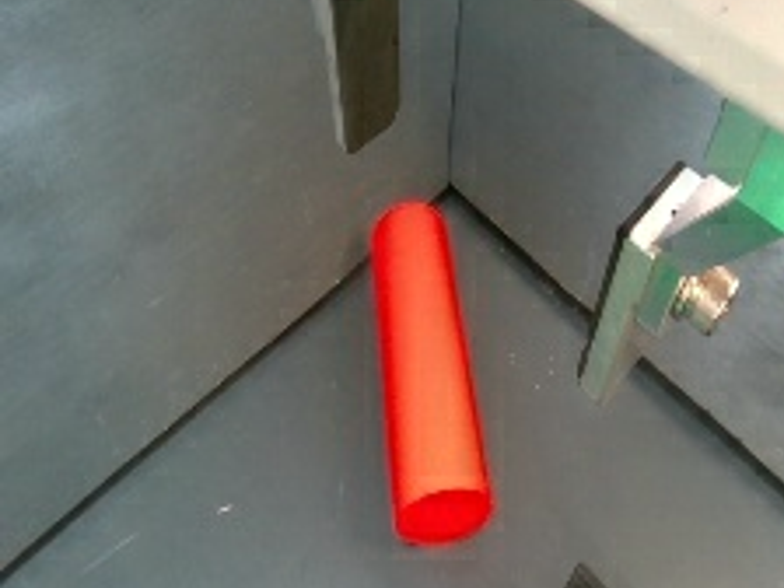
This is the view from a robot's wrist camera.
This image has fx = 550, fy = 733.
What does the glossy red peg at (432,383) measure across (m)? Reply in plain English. Width-wise, the glossy red peg at (432,383) comes in at 0.047 meters.
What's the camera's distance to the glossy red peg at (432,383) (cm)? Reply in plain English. The glossy red peg at (432,383) sits 28.4 centimeters from the camera.
